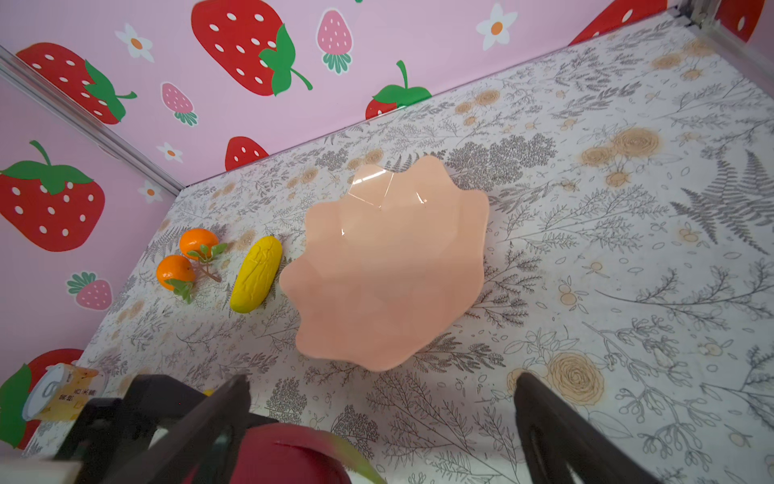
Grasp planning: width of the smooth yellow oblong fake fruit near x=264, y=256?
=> about 5 cm
